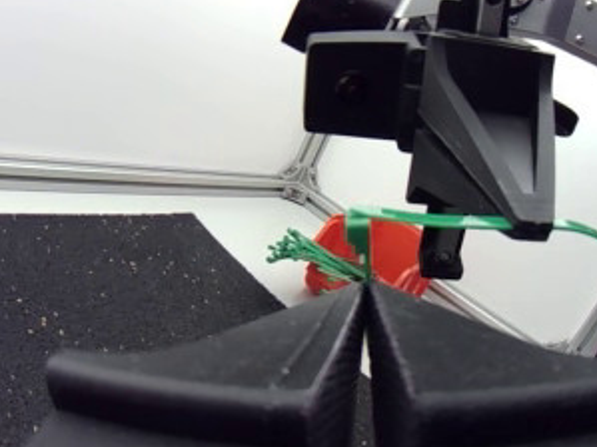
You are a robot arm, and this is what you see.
Query: what depth is pixel 132,2 at
No need to be exact.
Result: about 0.58 metres
Query: In terms of distance to the camera, which is greater: pixel 540,74 or pixel 160,100?
Result: pixel 160,100
Query: Report the depth value at pixel 536,180. No need to be exact.
Result: about 0.11 metres
